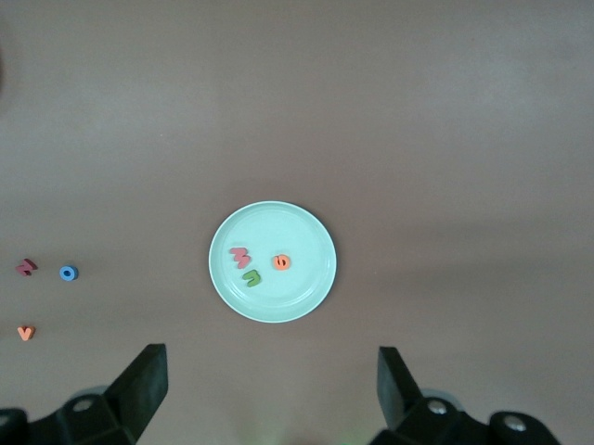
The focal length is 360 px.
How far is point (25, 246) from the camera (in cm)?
58.1
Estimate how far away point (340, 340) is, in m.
0.606
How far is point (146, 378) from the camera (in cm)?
12.9
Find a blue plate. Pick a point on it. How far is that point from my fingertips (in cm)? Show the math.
Where the fingertips would meet: pixel (275, 354), depth: about 16.4 cm
Blue plate: pixel (271, 229), depth: about 56.5 cm
Ahead = object depth - fingertip depth = 56.5 - 16.4 = 40.1 cm
Right of the fingertips: about -3.3 cm
Down from the fingertips: about -5.1 cm
Total distance = sqrt(ahead^2 + right^2 + down^2) = sqrt(40.1^2 + (-3.3)^2 + (-5.1)^2) = 40.6 cm
